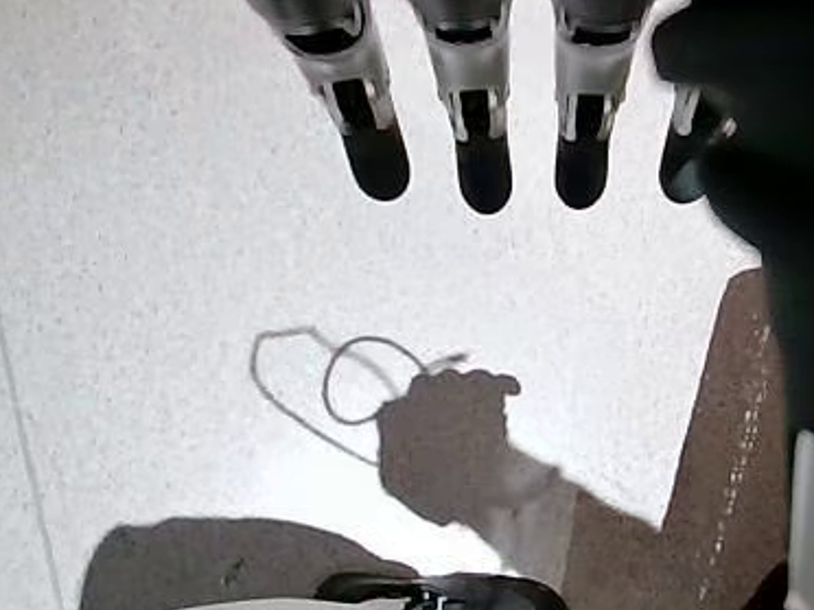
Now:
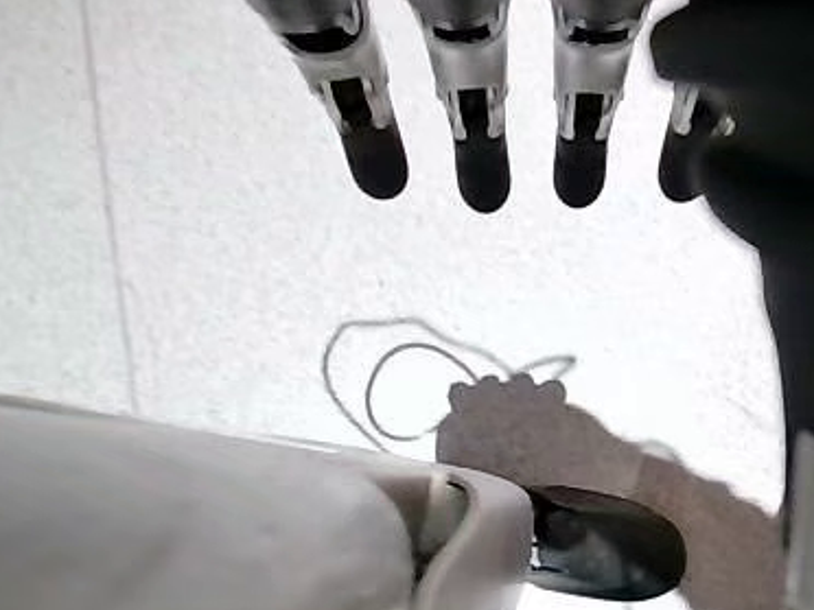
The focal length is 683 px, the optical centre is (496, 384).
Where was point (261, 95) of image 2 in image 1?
[149, 216]
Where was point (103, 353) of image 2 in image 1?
[9, 485]
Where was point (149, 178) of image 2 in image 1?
[42, 306]
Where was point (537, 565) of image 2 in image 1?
out of view
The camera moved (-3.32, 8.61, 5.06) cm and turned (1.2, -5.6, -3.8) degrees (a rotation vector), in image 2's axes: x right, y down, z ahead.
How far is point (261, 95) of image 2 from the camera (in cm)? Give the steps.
Same point in image 1: (149, 216)
Lens distortion: small
With the camera's turn undone = (149, 216) rotated by (-1.2, 5.6, 3.8) degrees = (241, 218)
Parallax in y = 218 - 95 = 123 px
Pixels from centre = 218 - 384 = -166 px
Depth = (focal length * move down - pixels from centre * move ahead) / parallax = (683 * 8.61 - (-166) * 5.06) / 123 = (5880.63 - (-839.96)) / 123 = 6720.59 / 123 = 54.6 cm
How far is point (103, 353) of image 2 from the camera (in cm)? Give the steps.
Same point in image 1: (9, 485)
Lens distortion: small
With the camera's turn undone = (9, 485) rotated by (-1.2, 5.6, 3.8) degrees = (97, 464)
Parallax in y = 464 - 353 = 111 px
Pixels from centre = 464 - 384 = 80 px
Depth = (focal length * move down - pixels from centre * move ahead) / parallax = (683 * 8.61 - 80 * 5.06) / 111 = (5880.63 - 404.8) / 111 = 5475.83 / 111 = 49.3 cm
